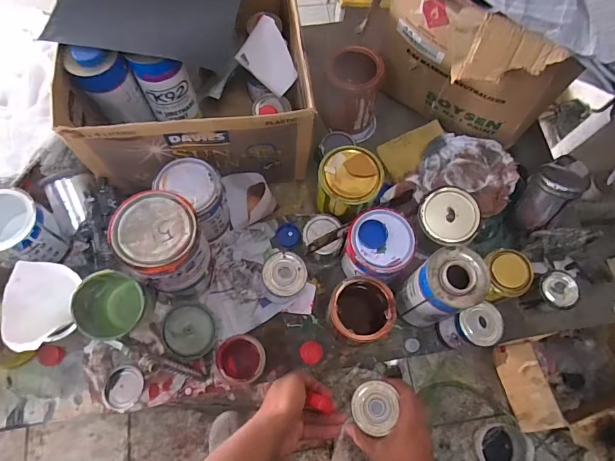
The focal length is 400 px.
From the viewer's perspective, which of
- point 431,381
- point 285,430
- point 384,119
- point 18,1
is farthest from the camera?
point 18,1

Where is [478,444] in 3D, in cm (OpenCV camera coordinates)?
(51.5, 64.4, 120.7)

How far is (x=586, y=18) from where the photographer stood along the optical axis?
52.2 cm

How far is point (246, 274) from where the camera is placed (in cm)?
70.0

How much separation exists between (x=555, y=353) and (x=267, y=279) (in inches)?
46.87

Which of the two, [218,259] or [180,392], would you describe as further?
[218,259]

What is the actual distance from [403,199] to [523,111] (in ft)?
0.849

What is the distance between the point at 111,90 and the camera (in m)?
0.649

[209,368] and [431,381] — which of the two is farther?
[431,381]

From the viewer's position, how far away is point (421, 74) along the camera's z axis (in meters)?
0.755

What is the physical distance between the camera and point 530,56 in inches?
22.76

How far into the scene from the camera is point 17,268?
0.568m

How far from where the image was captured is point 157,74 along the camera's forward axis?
63.8 cm

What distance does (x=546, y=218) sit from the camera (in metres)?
0.680

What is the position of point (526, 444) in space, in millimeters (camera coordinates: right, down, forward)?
(660, 644, 1209)

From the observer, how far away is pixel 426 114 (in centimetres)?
83.0

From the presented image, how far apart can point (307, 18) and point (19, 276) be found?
180.4cm

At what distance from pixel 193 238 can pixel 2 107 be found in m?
0.546

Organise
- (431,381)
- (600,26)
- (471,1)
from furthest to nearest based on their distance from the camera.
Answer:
(431,381)
(471,1)
(600,26)

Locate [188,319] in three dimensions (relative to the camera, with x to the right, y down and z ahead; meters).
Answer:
(-0.197, 0.147, 0.663)

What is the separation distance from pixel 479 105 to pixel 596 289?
0.394m

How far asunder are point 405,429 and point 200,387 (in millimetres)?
324

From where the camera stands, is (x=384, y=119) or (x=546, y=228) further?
(x=384, y=119)
